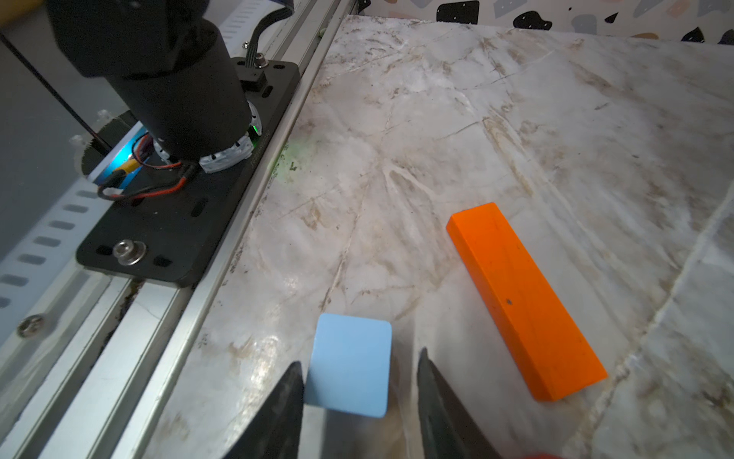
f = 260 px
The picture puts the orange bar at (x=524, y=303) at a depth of 4.8 inches.
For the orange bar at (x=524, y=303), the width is 1.2 inches.
